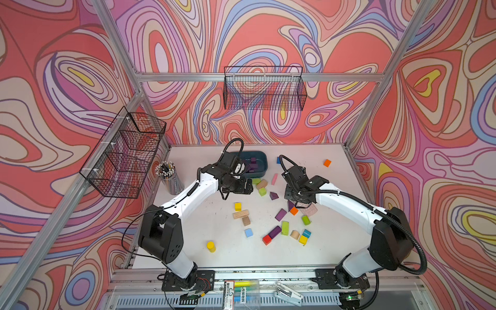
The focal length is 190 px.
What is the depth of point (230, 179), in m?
0.71
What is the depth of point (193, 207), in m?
0.52
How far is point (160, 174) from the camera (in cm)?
86.2
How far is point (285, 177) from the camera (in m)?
0.70
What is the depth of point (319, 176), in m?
0.63
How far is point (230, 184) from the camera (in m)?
0.72
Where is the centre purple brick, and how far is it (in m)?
(282, 213), 0.926 m
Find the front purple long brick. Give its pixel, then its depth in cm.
(277, 229), 86.1 cm
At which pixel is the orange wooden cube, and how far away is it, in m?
(327, 163), 1.116 m
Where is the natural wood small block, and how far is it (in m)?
(246, 221), 0.884 m
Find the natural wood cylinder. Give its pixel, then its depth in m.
(295, 234), 0.861 m
